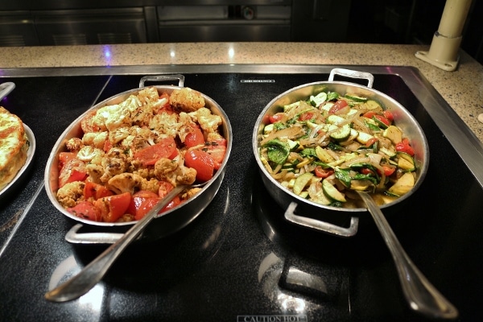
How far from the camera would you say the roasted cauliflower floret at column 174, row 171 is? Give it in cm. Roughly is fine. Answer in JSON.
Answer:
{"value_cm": 81}
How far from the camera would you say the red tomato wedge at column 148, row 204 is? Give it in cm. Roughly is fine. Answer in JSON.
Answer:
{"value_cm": 78}
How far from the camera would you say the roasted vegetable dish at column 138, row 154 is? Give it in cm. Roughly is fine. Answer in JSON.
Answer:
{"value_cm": 85}
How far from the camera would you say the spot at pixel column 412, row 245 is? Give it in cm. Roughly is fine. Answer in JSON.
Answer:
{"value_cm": 79}
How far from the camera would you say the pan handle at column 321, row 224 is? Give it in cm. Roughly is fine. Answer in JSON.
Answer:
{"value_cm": 71}
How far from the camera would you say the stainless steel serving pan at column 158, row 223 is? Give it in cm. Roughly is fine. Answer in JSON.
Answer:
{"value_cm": 75}
